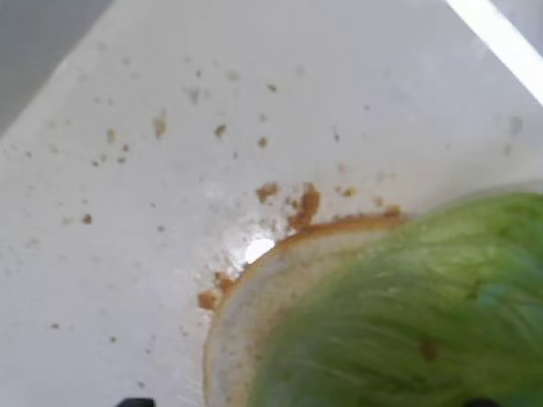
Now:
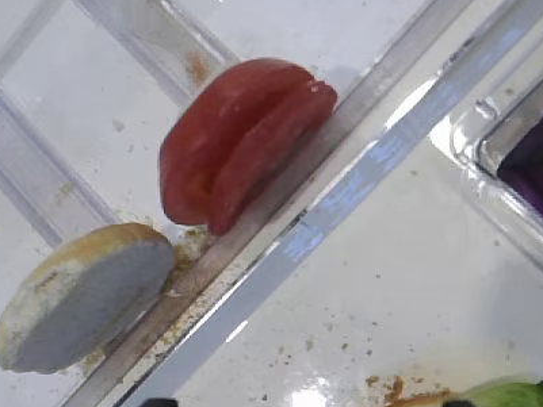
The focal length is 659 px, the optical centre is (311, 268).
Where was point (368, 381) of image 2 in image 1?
[261, 194]
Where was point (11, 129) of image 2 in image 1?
out of view
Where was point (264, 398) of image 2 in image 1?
[87, 219]
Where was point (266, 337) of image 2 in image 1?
[85, 113]
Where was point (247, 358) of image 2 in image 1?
[54, 151]
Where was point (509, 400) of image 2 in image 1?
[509, 224]
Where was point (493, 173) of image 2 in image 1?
out of view
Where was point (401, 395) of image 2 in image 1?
[315, 218]
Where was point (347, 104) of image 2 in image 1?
out of view
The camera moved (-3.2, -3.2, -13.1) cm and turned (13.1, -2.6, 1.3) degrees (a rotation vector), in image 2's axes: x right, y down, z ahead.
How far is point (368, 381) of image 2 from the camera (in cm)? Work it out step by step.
Same point in image 1: (261, 194)
Lens distortion: small
Without the rotation = (261, 194) rotated by (-13.1, 2.6, -1.3) degrees = (291, 346)
Parallax in x = 291 - 368 = -77 px
Pixels from centre = 291 - 311 = -20 px
Depth = (focal length · move right - pixels from centre · move ahead) / parallax = (659 · (-3.2) - (-20) · (-13.1)) / (-77) = (-2108.8 - 262) / (-77) = -2370.8 / (-77) = 30.8 cm
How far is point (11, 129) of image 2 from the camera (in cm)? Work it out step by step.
Same point in image 1: out of view, so can't triangulate
Depth by eye ≈ 36.7 cm
